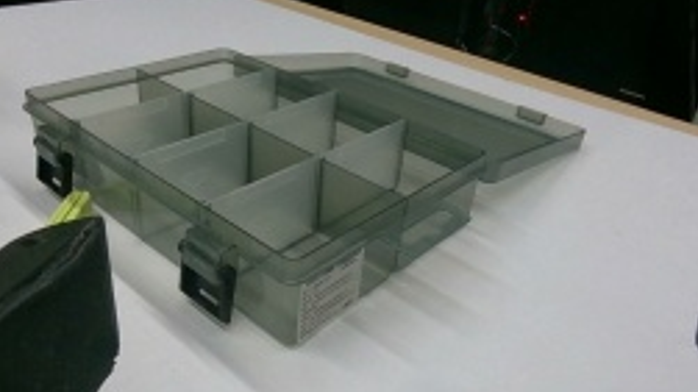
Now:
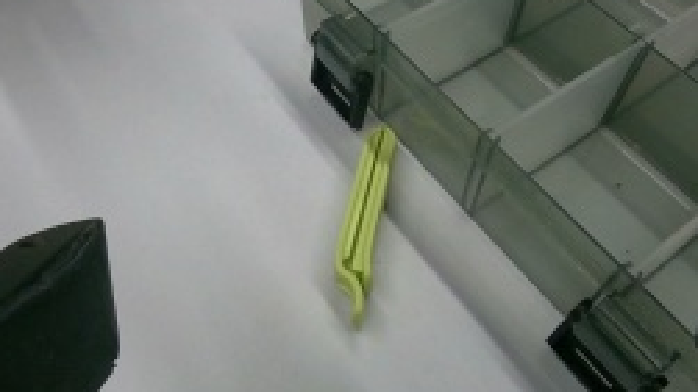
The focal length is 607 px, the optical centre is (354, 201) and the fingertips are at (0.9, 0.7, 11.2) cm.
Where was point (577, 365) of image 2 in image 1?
[198, 299]
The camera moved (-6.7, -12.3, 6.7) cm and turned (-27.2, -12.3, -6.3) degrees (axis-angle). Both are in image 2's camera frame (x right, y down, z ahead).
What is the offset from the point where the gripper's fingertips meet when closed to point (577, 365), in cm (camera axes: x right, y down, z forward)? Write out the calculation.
Same point in image 1: (198, 299)
Lens distortion: small
Without the rotation = (198, 299) rotated by (27.2, 12.3, 6.3) degrees = (337, -7)
Parallax in y = -7 - 365 = -372 px
Pixels from centre = -7 - 201 = -208 px
Depth = (focal length × move down - pixels from centre × move ahead) / parallax = (607 × (-12.3) - (-208) × 6.7) / (-372) = (-7466.1 - (-1393.6)) / (-372) = -6072.5 / (-372) = 16.3 cm
Right of the camera = (x - centre x) × depth / focal length = (577 - 354) × 16.3 / 607 = 6.0 cm
Down from the camera = (y - centre y) × depth / focal length = (365 - 201) × 16.3 / 607 = 4.4 cm
Offset = (right, down, depth) - fingertips = (6.0, 4.4, 16.3) - (0.9, 0.7, 11.2) = (5.1, 3.7, 5.1) cm
Between the fingers? no
